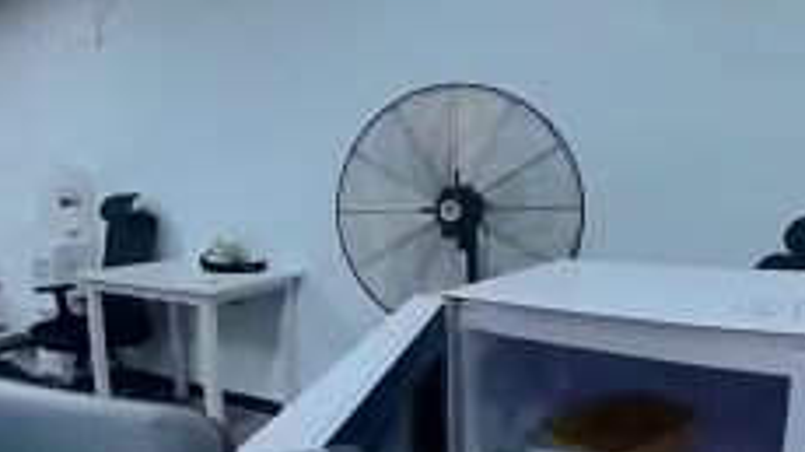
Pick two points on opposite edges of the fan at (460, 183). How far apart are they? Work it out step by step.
True size ≈ 77.1 cm
Edges: (338, 219), (570, 151)
Size in the image = √((570 − 338)² + (219 − 151)²) = 242 px
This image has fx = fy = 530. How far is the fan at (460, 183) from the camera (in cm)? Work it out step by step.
Distance = focal length × true size / size in the image = 530 × 77.1 / 242 = 168.9 cm
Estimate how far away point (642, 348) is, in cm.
37.0
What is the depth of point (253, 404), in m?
2.356
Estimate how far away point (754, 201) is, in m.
1.643
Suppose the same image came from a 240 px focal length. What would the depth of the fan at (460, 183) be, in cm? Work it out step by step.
Distance = focal length × true size / size in the image = 240 × 77.1 / 242 = 76.5 cm
